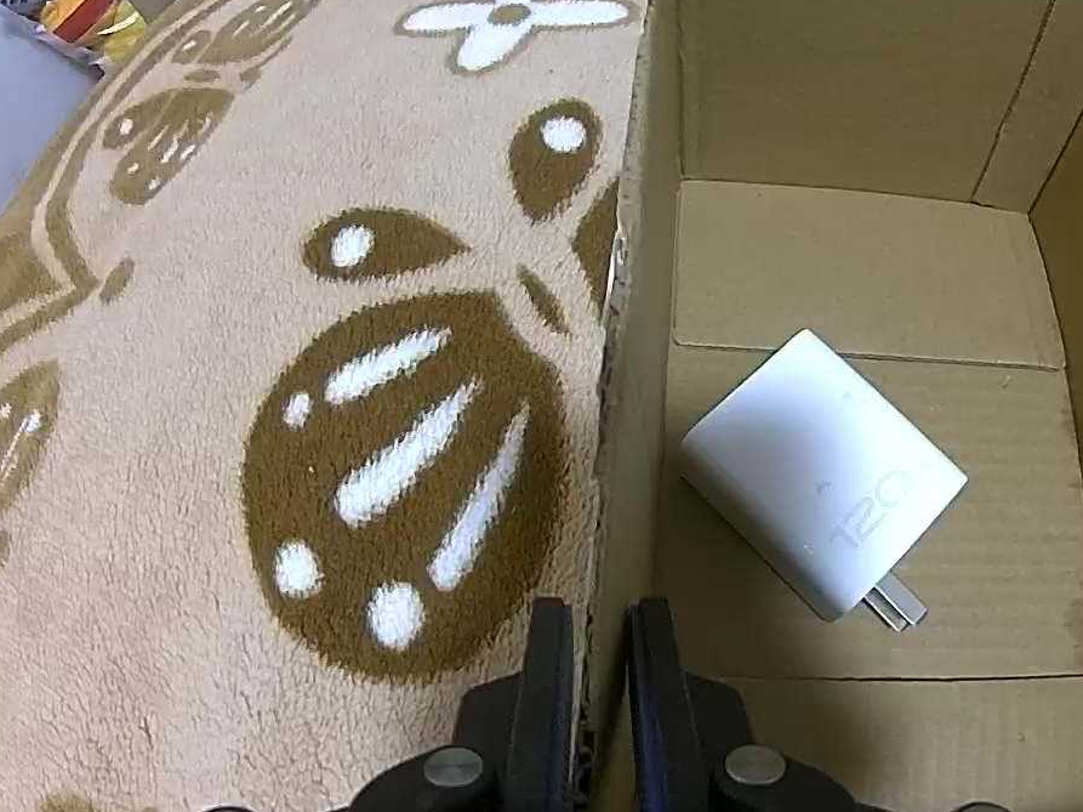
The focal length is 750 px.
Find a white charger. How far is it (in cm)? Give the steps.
Location: (808, 460)
Opposite edges: (735, 388), (903, 556)
Size in pixels = √((903 - 735)² + (556 - 388)²) = 238 px
True size ≈ 6.1 cm
Distance from the camera = focal length × true size / size in pixels = 750 × 6.1 / 238 = 19.2 cm
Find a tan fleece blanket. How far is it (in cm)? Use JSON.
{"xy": [323, 236], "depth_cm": 26.5}
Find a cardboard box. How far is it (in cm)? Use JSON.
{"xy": [963, 164], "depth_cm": 22.2}
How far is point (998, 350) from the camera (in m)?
0.217
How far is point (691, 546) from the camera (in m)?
0.201
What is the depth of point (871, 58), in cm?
19.0
